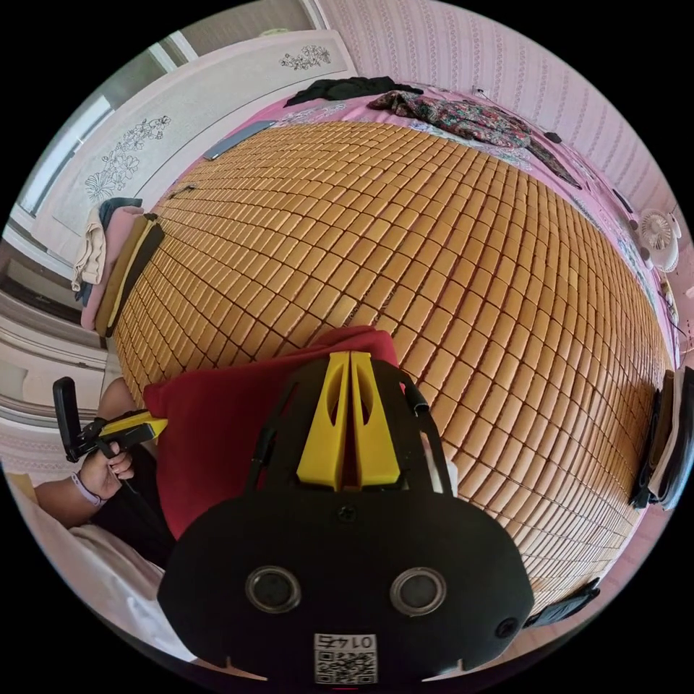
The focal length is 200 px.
<question>What's the range from the camera to the mat at (x=434, y=254) (m)? Answer in JSON.</question>
<answer>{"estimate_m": 0.222}</answer>
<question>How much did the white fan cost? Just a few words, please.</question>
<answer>Can't tell from a photo.</answer>
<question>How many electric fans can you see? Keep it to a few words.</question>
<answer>Just one fan.</answer>
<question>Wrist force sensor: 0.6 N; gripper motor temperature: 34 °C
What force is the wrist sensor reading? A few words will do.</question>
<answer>0.6 N</answer>
<question>How far off is the surface at (x=460, y=236) from whoever took this picture (m)? Answer in JSON.</question>
<answer>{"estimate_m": 0.221}</answer>
<question>Along the viewing direction, how far away is the surface at (x=460, y=443) (m)? Answer in JSON.</question>
<answer>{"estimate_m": 0.178}</answer>
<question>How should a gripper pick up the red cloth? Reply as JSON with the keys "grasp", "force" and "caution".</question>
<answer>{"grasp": "pinch a fold or edge of the fabric", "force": "light but firm enough that it doesn't slip", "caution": "lift slowly so it doesn't snag or drag on the tiles beneath"}</answer>
